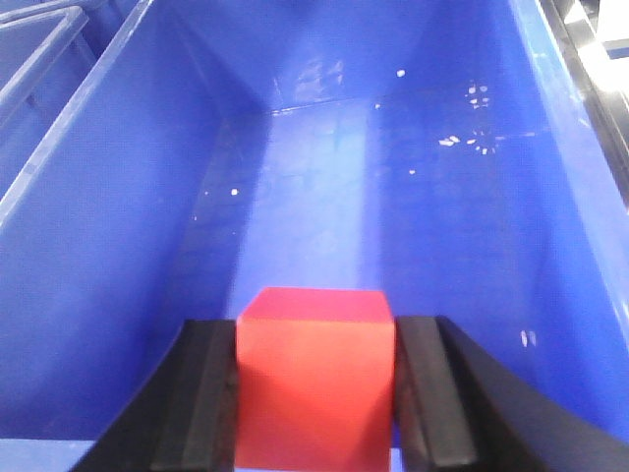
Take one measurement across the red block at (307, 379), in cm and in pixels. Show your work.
Actual size ≈ 3.1 cm
Endpoints: (240, 377), (391, 382)
Size in the image = √((391 − 240)² + (382 − 377)²) = 151 px
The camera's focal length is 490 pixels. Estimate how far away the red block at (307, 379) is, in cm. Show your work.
Depth = focal length × actual size ÷ size in the image = 490 × 3.1 ÷ 151 = 10.1 cm
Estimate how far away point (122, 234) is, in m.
0.420
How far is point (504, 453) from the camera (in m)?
0.069
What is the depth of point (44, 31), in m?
0.566
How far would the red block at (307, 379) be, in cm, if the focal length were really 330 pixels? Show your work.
Depth = focal length × actual size ÷ size in the image = 330 × 3.1 ÷ 151 = 6.8 cm
